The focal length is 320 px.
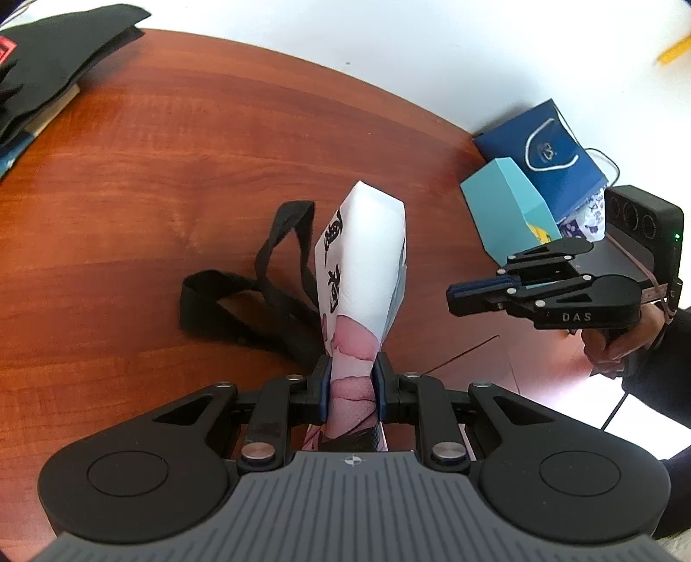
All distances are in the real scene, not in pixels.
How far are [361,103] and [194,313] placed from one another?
1.324ft

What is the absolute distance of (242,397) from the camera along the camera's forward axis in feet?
0.305

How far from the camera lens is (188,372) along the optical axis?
0.170 metres

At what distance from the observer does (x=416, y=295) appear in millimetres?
323

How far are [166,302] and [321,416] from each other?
0.450 feet

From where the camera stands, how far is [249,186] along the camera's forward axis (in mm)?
253

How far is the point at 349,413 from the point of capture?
0.361 feet

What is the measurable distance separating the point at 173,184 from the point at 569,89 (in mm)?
921

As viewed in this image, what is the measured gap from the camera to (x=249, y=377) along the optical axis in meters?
0.192

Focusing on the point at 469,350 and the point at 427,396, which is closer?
the point at 427,396

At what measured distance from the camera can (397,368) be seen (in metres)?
0.268

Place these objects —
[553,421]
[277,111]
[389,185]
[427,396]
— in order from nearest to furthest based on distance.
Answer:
[553,421]
[427,396]
[277,111]
[389,185]

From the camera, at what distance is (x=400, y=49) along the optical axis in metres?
0.436

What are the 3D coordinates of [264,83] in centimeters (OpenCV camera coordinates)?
(-10.8, -24.5, 32.4)

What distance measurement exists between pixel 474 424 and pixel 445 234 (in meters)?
0.356

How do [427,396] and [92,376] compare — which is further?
[92,376]

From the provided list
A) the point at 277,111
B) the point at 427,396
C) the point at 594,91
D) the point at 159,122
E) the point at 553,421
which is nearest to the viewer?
the point at 553,421

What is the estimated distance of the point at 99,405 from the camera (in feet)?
0.421

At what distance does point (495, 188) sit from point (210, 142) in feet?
1.349

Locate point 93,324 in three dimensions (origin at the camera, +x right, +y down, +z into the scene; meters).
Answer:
(-0.152, 0.022, 0.142)

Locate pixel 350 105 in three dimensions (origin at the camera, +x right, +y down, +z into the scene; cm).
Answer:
(-0.5, -25.9, 41.3)

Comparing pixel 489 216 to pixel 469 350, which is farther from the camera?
pixel 489 216

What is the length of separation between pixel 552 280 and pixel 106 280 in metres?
0.320
